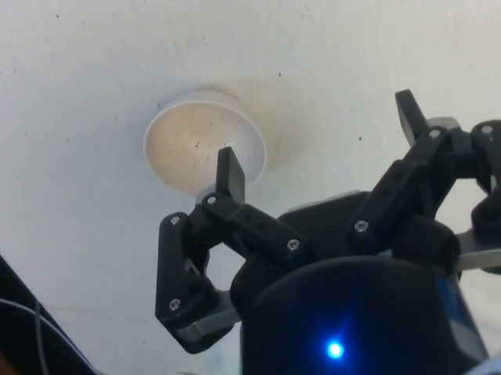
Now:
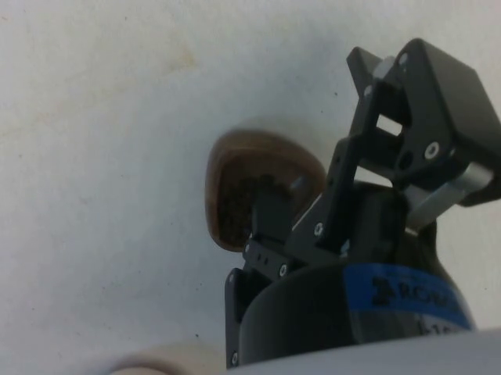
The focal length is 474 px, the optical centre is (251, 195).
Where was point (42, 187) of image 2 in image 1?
out of view
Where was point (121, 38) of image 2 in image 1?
out of view
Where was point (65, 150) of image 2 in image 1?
out of view
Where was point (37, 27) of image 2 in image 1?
out of view
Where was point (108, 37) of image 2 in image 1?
out of view
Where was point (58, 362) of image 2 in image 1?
[140, 73]
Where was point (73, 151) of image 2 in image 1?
out of view
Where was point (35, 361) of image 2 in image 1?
[119, 65]
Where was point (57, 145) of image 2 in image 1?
out of view
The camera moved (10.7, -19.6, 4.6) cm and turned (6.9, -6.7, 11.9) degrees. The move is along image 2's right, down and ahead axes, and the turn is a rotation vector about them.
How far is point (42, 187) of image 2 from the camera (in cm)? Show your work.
Match in image 1: out of view, so can't triangulate
Depth ≈ 32.4 cm
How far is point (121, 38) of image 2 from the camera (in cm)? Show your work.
Match in image 1: out of view, so can't triangulate
Depth ≈ 26.6 cm
